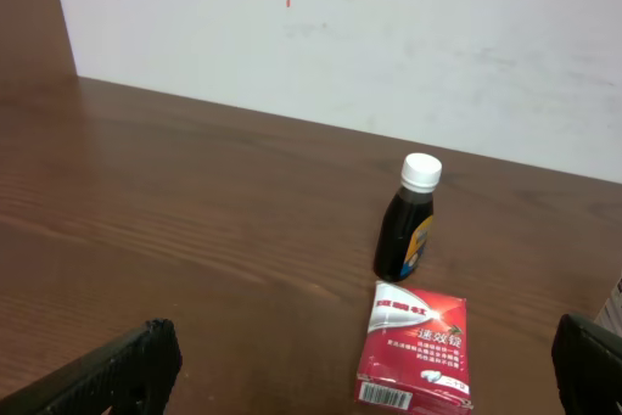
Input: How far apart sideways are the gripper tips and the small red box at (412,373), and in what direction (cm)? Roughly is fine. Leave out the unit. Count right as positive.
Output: 3
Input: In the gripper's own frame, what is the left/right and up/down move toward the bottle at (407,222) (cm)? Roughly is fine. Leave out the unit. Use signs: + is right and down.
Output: [4, 9]
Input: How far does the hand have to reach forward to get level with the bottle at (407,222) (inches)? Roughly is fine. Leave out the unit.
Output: 8
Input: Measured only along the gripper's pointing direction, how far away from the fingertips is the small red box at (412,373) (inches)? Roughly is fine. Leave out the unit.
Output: 4
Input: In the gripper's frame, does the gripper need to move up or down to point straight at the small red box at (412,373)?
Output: down
